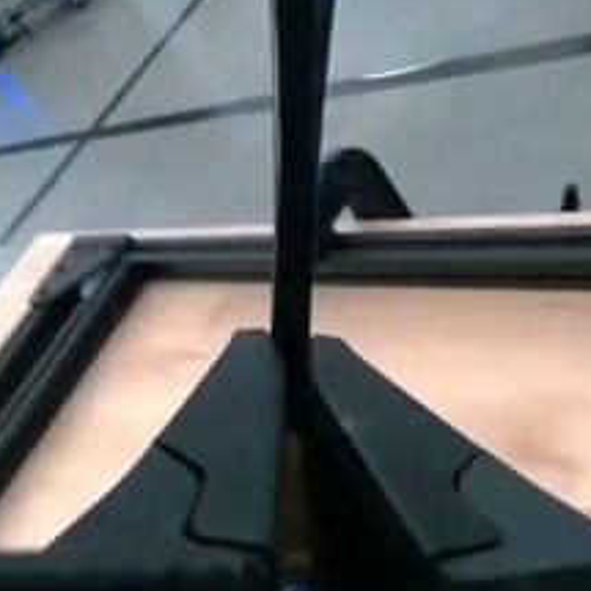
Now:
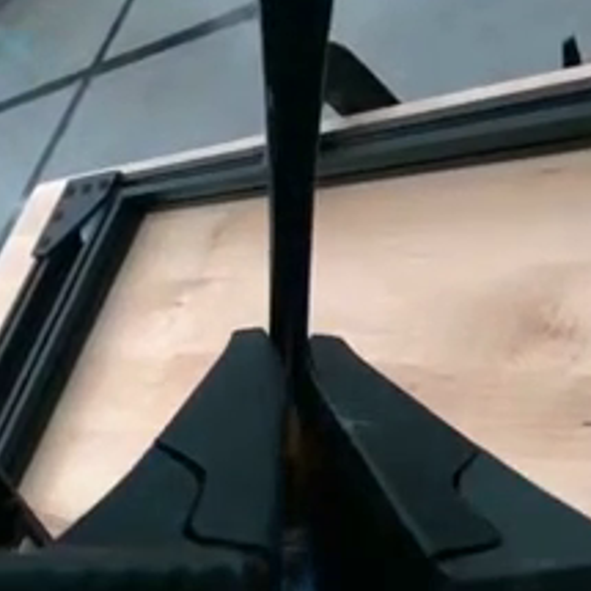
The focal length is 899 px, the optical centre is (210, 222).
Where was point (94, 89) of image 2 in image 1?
[89, 152]
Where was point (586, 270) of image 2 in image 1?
[586, 405]
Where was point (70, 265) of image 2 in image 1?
[64, 318]
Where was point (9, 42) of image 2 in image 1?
[11, 91]
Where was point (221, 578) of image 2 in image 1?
on the gripper
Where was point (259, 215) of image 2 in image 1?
[265, 301]
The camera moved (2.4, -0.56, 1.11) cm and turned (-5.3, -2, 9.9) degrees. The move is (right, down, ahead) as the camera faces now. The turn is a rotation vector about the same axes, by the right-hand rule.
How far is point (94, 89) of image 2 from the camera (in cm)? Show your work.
Same point in image 1: (89, 152)
Lens distortion: small
Corrected for the turn = (89, 152) rotated by (5.3, 2, -9.9) degrees = (102, 88)
Parallax in x = 102 − 94 = 8 px, too small to triangulate
Estimated depth ≈ 321.2 cm
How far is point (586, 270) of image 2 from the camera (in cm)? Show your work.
Same point in image 1: (586, 405)
Lens distortion: small
Corrected for the turn = (586, 405) rotated by (5.3, 2, -9.9) degrees = (638, 252)
Parallax in x = 638 − 586 = 52 px
Pixels from centre = 638 − 210 = 428 px
Depth = (focal length × move right − pixels from centre × move ahead) / parallax = (899 × 2.4 − 428 × 1.11) / 52 = (2157.6 − 475.08) / 52 = 1682.52 / 52 = 32.4 cm
